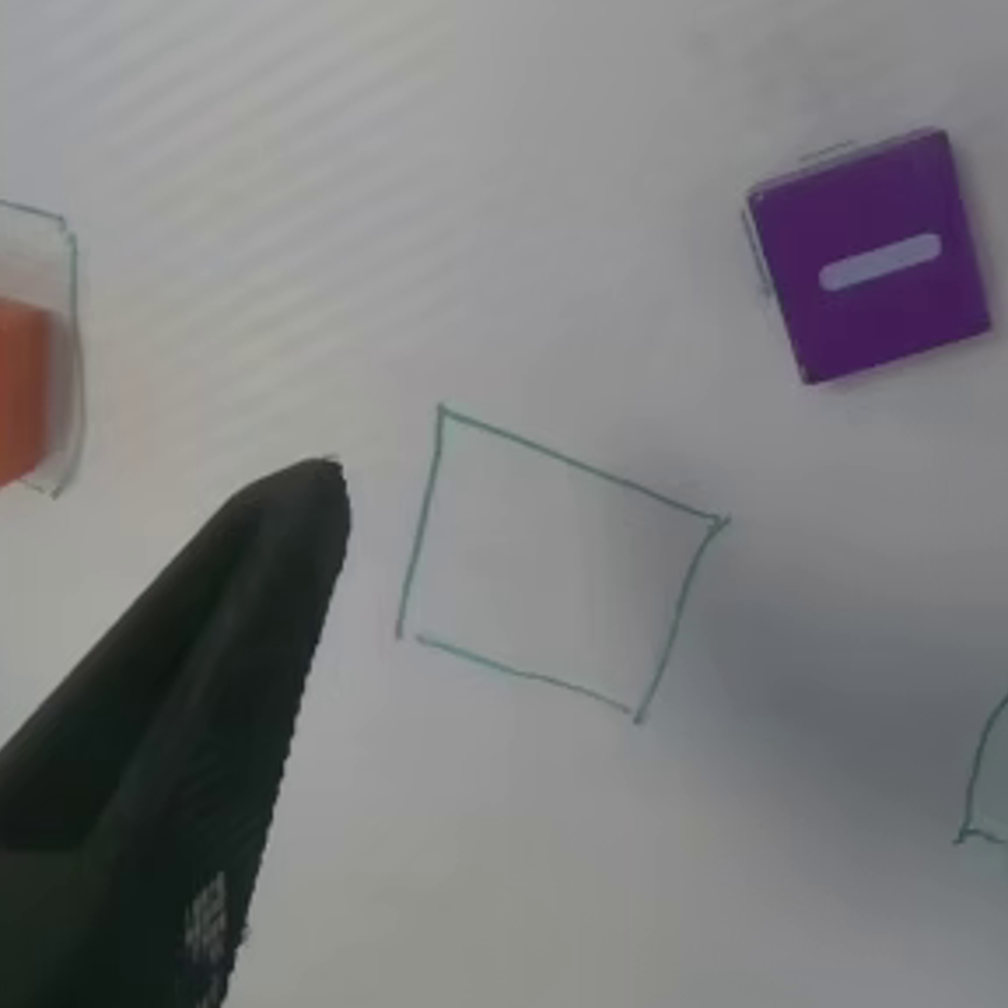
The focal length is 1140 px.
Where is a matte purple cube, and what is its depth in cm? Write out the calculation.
Location: (862, 218)
Edge pixels: (776, 289), (969, 226)
Size in the image = sqrt((969 - 776)^2 + (289 - 226)^2) = 203 px
Real size ≈ 2.9 cm
Distance from the camera = focal length * real size / size in the image = 1140 * 2.9 / 203 = 16.3 cm
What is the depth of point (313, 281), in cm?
18.8
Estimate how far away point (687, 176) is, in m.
0.18
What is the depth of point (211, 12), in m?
0.17
